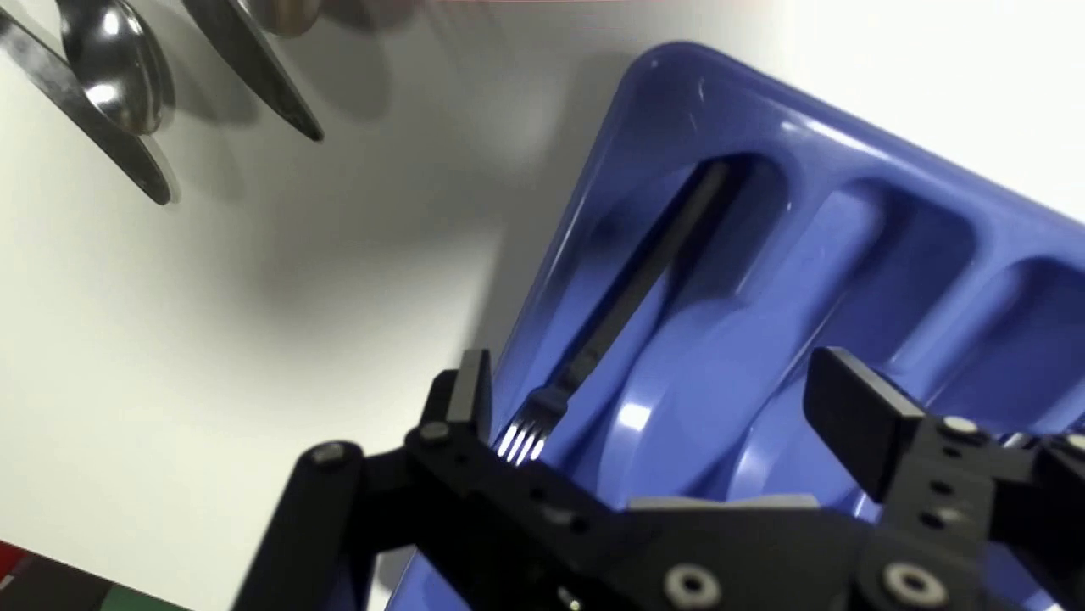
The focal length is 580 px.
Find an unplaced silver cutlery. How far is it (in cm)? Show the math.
Location: (261, 70)
Opposite edges: (240, 78), (275, 53)
Size in pixels = sqrt((275 - 240)^2 + (78 - 53)^2) = 43 px
Real size ≈ 1.9 cm
Distance = focal length * real size / size in pixels = 580 * 1.9 / 43 = 25.6 cm
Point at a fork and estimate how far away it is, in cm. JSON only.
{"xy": [624, 303], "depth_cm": 26.4}
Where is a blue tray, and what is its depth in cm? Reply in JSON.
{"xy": [678, 102], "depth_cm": 19.1}
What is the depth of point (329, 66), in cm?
23.9
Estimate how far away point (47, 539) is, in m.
0.400
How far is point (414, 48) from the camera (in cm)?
23.3
